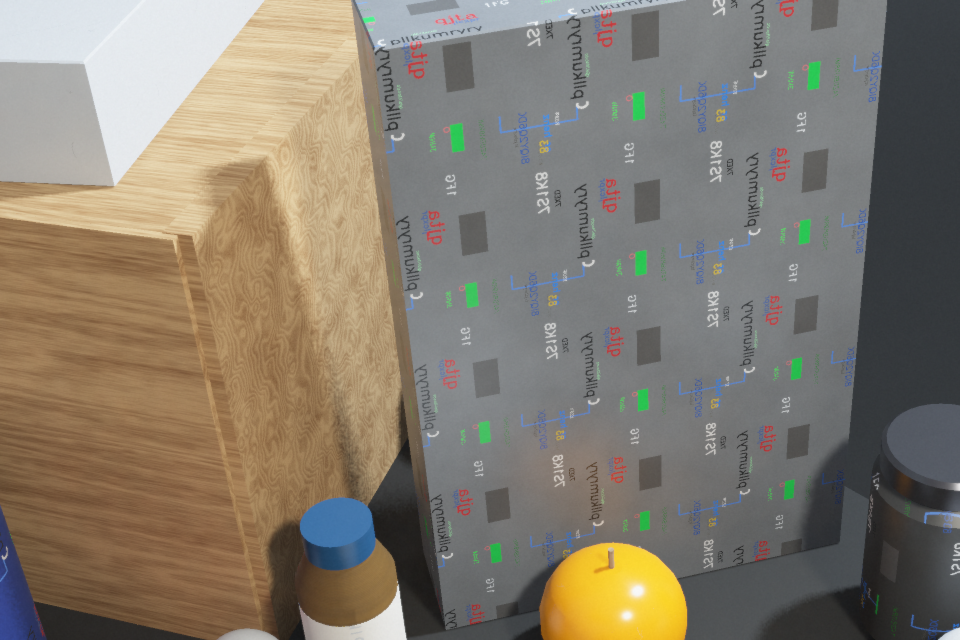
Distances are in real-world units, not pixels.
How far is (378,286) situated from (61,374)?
0.175 meters

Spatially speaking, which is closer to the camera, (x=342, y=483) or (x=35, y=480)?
(x=35, y=480)

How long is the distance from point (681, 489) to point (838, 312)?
4.24 inches

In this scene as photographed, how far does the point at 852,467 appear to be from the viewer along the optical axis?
188.6 cm

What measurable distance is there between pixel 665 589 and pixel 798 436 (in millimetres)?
99

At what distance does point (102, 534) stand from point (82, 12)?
0.769ft

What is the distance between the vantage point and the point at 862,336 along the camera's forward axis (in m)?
2.113

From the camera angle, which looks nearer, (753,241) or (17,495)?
(753,241)

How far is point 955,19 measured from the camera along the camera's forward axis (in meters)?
2.960

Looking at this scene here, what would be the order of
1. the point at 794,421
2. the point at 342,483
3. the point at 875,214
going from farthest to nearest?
the point at 875,214
the point at 342,483
the point at 794,421

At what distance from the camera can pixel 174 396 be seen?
0.605 metres

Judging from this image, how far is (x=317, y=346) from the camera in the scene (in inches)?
26.64

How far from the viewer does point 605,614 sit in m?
0.616

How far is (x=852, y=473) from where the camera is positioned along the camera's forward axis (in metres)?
1.877

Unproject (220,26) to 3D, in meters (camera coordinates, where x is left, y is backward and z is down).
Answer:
(0.121, -0.687, -0.136)

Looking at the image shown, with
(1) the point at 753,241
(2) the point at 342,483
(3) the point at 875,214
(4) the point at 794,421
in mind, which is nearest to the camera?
(1) the point at 753,241

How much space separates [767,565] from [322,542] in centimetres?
22.8

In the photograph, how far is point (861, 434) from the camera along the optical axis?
6.357 ft

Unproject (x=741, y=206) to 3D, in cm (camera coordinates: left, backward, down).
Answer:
(-10.5, -59.2, -4.5)

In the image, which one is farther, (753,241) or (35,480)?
(35,480)

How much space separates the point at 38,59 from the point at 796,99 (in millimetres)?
291

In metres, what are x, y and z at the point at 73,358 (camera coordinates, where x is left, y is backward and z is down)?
(0.168, -0.612, 0.016)

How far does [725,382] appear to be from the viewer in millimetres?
641
